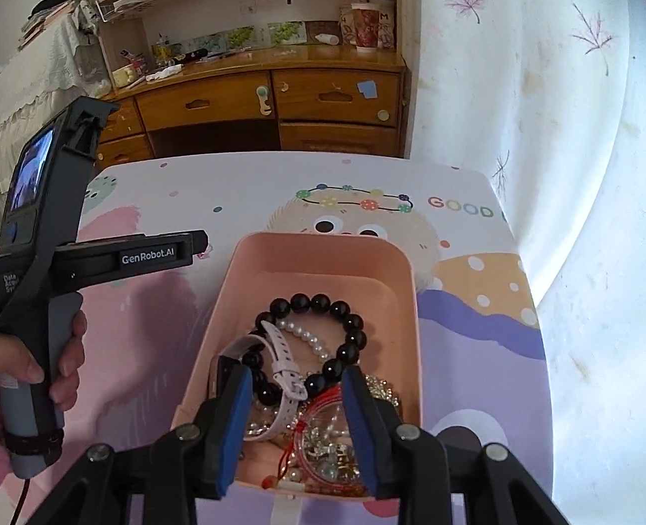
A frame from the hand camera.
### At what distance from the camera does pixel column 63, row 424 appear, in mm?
118 millimetres

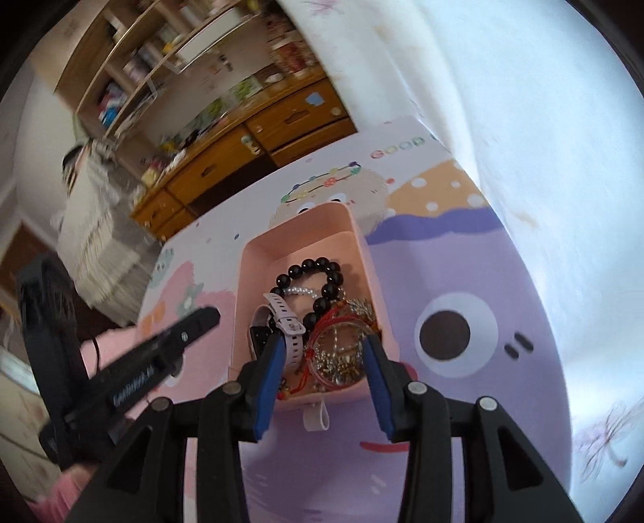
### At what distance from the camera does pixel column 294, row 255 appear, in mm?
286 millimetres

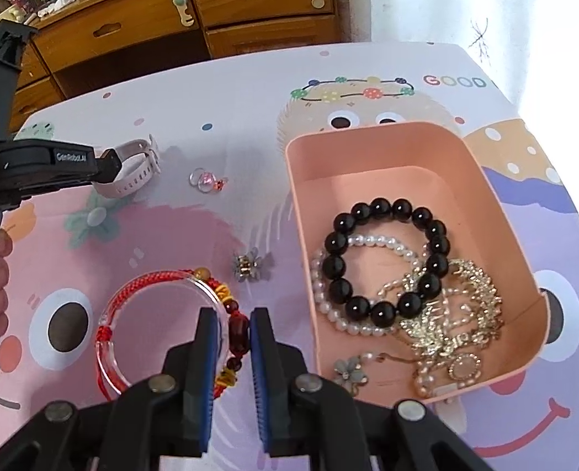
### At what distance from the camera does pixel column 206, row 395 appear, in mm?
72 millimetres

